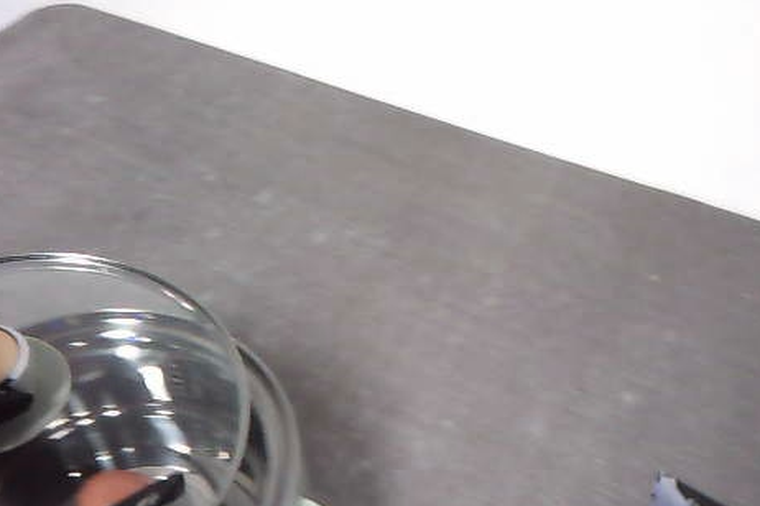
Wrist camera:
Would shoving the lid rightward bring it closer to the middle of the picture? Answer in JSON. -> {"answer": "yes"}
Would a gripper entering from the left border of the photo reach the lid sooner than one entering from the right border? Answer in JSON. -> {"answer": "yes"}
